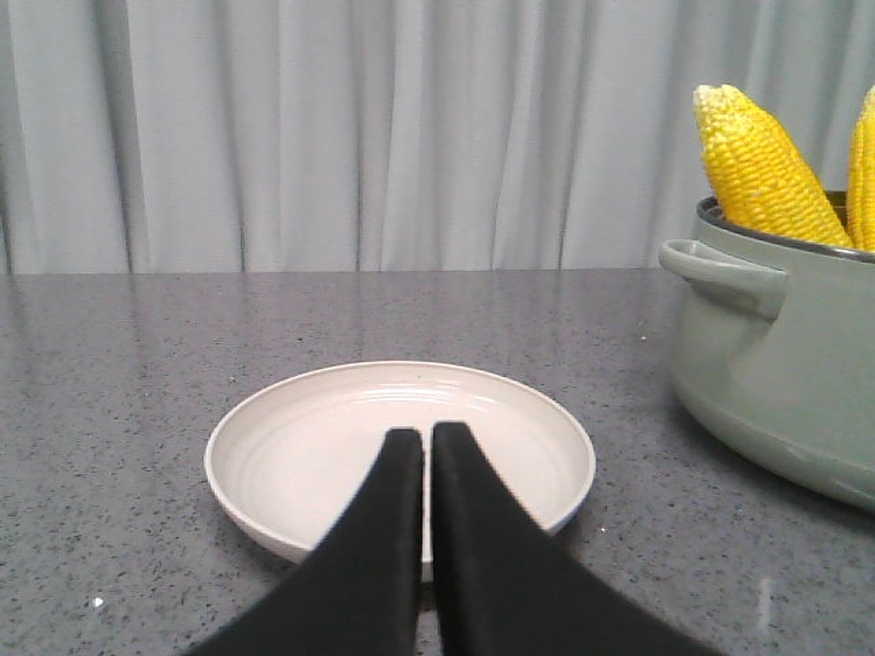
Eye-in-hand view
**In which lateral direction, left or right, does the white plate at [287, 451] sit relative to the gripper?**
left

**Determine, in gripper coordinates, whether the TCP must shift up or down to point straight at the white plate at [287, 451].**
down

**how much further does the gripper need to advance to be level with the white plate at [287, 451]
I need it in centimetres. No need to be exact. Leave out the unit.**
22

